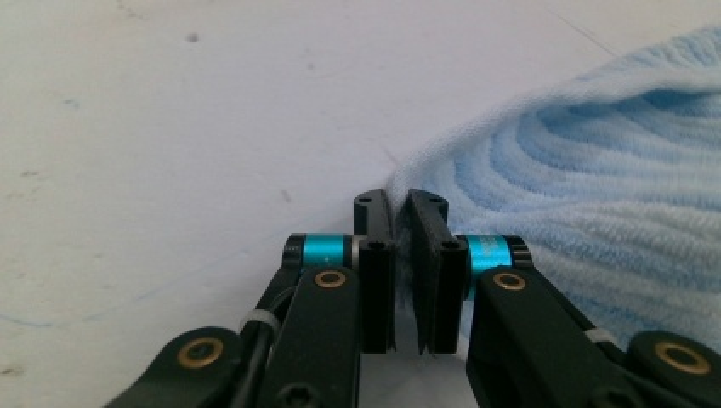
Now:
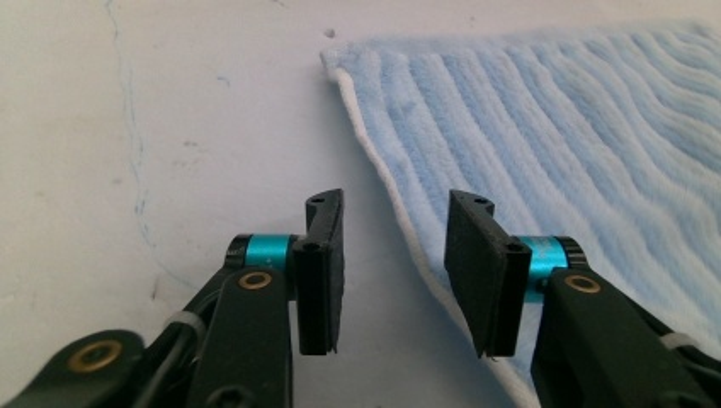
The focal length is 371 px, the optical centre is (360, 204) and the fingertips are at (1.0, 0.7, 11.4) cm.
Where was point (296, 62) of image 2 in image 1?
[156, 71]
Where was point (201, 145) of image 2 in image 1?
[42, 173]
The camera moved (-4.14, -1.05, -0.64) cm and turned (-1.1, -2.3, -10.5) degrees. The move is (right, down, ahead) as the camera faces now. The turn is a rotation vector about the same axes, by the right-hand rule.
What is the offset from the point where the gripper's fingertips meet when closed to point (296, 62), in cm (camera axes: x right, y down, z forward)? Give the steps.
Same point in image 1: (156, 71)
Lens distortion: small
Without the rotation = (156, 71) rotated by (1.1, 2.3, 10.5) degrees = (201, 32)
Shift in x = 201 - 296 = -95 px
Pixels from centre = 201 - 360 = -159 px
Depth = (focal length · move right - pixels from centre · move ahead) / shift = (371 · (-4.14) - (-159) · (-0.64)) / (-95) = (-1535.94 - 101.76) / (-95) = -1637.7 / (-95) = 17.2 cm
Right of the camera = (x - centre x) · depth / focal length = (296 - 360) · 17.2 / 371 = -3.0 cm
Down from the camera = (y - centre y) · depth / focal length = (62 - 204) · 17.2 / 371 = -6.6 cm
Offset = (right, down, depth) - fingertips = (-3.0, -6.6, 17.2) - (1.0, 0.7, 11.4) = (-4.0, -7.3, 5.8) cm
Between the fingers? no
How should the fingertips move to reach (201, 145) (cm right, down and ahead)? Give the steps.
Same point in image 1: (42, 173)
Lens distortion: small
Without the rotation = (42, 173) rotated by (1.1, 2.3, 10.5) degrees = (77, 112)
Shift in x = 77 - 201 = -124 px
Pixels from centre = 77 - 360 = -283 px
Depth = (focal length · move right - pixels from centre · move ahead) / shift = (371 · (-4.14) - (-283) · (-0.64)) / (-124) = (-1535.94 - 181.12) / (-124) = -1717.06 / (-124) = 13.8 cm
Right of the camera = (x - centre x) · depth / focal length = (201 - 360) · 13.8 / 371 = -5.9 cm
Down from the camera = (y - centre y) · depth / focal length = (145 - 204) · 13.8 / 371 = -2.2 cm
Offset = (right, down, depth) - fingertips = (-5.9, -2.2, 13.8) - (1.0, 0.7, 11.4) = (-6.9, -2.9, 2.4) cm
Between the fingers? no
